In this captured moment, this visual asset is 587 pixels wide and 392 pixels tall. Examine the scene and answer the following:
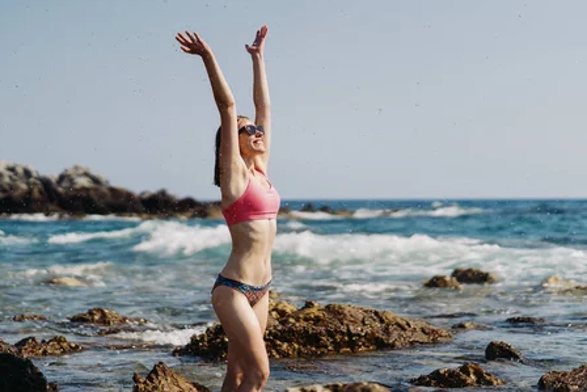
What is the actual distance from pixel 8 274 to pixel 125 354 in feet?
43.8

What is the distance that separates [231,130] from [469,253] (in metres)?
22.1

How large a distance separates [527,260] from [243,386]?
20.2 metres

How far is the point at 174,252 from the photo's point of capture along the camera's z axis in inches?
1199

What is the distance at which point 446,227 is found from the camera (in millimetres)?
57878

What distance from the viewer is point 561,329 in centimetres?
1087

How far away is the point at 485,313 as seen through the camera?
12972 millimetres

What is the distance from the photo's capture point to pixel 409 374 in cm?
765

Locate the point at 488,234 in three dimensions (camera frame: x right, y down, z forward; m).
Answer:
(10.59, 2.07, 47.22)

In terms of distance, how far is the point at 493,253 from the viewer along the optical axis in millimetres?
27132

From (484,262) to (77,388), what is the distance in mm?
18737

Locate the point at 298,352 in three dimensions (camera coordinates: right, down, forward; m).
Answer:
(0.05, 1.59, 8.84)

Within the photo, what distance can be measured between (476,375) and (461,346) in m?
2.48

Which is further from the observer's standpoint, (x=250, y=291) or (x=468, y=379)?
(x=468, y=379)

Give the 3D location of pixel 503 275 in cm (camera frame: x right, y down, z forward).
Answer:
(492, 187, 2028)

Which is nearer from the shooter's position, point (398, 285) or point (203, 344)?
point (203, 344)

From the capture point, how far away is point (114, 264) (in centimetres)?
2598

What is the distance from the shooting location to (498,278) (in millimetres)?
19188

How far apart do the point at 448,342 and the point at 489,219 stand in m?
56.7

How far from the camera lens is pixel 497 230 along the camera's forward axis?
5035 cm

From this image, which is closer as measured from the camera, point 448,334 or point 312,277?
point 448,334

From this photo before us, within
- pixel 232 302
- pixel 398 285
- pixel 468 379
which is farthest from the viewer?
pixel 398 285

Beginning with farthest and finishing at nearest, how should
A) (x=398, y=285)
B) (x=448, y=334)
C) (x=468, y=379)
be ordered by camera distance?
(x=398, y=285), (x=448, y=334), (x=468, y=379)
